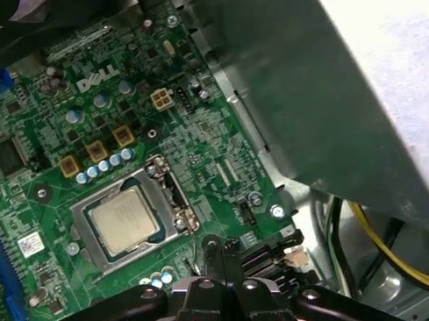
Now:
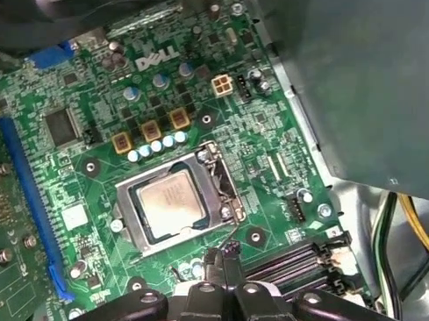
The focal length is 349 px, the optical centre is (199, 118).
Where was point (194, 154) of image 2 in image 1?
[143, 169]
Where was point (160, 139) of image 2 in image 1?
[107, 159]
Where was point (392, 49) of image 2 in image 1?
[284, 58]
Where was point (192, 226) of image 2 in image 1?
[148, 240]
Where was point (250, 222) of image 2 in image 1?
[205, 230]
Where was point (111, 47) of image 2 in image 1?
[49, 73]
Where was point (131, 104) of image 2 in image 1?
[76, 127]
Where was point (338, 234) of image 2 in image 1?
[290, 233]
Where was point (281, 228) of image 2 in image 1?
[236, 233]
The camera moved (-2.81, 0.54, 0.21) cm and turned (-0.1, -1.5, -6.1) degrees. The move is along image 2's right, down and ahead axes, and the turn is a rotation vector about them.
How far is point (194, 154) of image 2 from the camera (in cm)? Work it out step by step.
In image 1: (143, 169)
Lens distortion: small
Without the rotation = (143, 169) rotated by (0.1, 1.5, 6.1) degrees = (147, 162)
Parallax in x = 147 - 194 = -47 px
Pixels from centre = 147 - 199 = -52 px
Depth = (focal length × move right - pixels from centre × move ahead) / parallax = (349 × (-2.81) - (-52) × 0.21) / (-47) = (-980.69 - (-10.92)) / (-47) = -969.77 / (-47) = 20.6 cm
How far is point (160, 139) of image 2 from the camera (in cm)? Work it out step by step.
In image 1: (107, 159)
Lens distortion: small
Without the rotation = (107, 159) rotated by (0.1, 1.5, 6.1) degrees = (113, 149)
Parallax in x = 113 - 160 = -47 px
Pixels from centre = 113 - 199 = -86 px
Depth = (focal length × move right - pixels from centre × move ahead) / parallax = (349 × (-2.81) - (-86) × 0.21) / (-47) = (-980.69 - (-18.06)) / (-47) = -962.63 / (-47) = 20.5 cm
